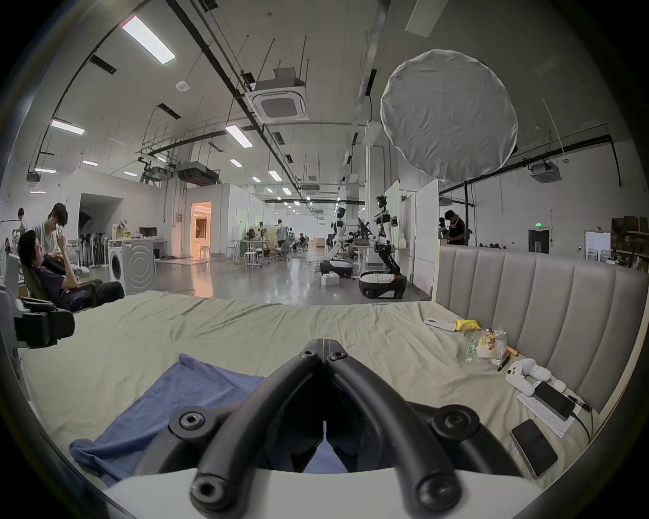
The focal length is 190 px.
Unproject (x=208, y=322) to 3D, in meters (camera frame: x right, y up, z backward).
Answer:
(-0.497, -0.268, -0.699)

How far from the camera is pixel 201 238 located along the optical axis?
6713 millimetres

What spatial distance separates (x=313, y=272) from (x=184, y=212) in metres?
6.043

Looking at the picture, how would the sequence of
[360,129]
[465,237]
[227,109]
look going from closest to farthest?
[465,237] < [227,109] < [360,129]

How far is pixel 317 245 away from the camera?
695.0 cm

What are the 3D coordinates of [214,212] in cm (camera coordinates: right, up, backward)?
(-426.2, 184.4, -646.9)

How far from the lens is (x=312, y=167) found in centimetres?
755.9

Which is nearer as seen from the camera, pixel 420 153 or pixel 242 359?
pixel 242 359

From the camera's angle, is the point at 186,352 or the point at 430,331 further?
the point at 430,331

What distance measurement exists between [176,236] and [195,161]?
2930mm

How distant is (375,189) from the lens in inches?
225.98

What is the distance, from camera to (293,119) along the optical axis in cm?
313.6

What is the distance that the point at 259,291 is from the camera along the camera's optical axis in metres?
3.185

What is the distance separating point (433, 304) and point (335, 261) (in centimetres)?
323.7

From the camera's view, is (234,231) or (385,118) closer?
(385,118)

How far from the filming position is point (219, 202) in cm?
645.2

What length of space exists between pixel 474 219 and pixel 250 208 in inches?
361.94

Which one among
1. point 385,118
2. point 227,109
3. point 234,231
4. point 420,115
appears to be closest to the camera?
point 420,115

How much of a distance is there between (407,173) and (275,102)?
204.07 inches

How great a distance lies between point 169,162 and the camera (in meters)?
5.108

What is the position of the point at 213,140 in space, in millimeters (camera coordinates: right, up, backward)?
(-4047, 4346, -5356)

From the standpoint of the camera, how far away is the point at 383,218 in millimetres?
2581

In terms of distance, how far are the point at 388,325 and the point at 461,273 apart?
0.451m
